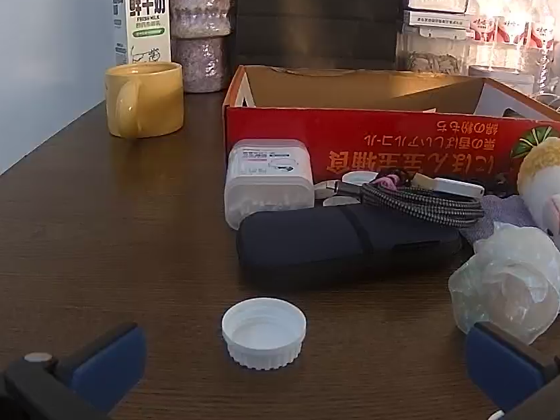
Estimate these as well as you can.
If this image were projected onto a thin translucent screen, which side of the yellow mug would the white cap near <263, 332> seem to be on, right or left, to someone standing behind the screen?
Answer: left
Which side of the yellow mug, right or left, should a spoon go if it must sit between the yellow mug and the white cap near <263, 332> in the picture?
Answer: right
